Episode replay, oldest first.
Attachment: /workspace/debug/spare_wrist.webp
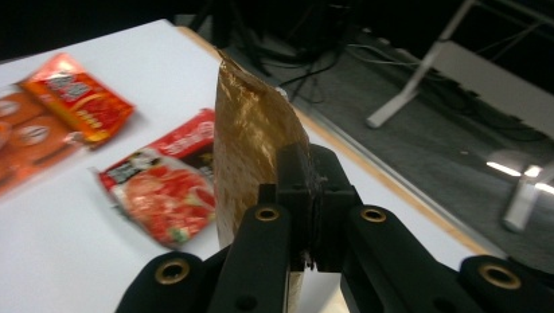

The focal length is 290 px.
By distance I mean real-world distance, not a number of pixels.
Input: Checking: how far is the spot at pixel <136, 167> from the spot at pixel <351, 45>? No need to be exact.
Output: 1952 mm
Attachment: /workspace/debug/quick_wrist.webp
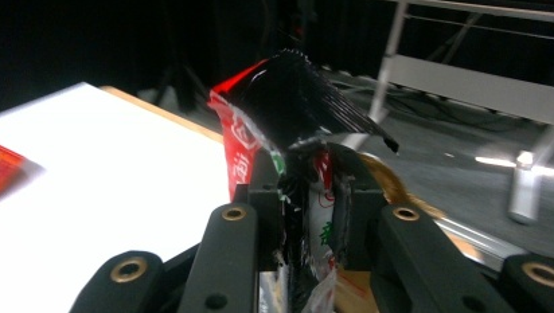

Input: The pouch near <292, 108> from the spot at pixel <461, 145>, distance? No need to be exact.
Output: 1764 mm
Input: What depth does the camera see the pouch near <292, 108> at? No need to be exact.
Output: 90 mm
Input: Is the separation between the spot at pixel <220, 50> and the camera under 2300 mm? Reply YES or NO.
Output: YES
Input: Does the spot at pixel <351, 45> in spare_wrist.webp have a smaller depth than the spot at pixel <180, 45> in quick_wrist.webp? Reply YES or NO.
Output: NO
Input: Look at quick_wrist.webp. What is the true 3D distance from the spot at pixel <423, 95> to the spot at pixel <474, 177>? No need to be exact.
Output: 747 mm
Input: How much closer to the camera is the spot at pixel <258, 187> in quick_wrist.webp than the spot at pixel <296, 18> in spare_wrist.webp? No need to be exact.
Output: 1417 mm
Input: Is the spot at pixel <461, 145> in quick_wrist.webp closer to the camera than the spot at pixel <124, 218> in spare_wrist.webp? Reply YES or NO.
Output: NO
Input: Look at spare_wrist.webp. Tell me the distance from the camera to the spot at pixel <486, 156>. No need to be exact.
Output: 1566 mm
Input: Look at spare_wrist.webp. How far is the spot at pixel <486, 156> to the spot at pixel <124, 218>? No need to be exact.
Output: 1783 mm
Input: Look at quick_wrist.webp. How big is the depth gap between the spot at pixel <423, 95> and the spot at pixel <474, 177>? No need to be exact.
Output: 558 mm
